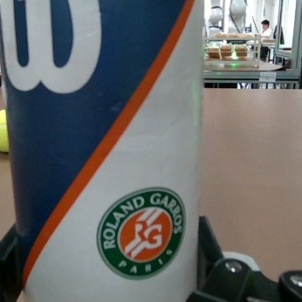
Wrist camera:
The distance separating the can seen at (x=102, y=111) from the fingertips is 9 centimeters.
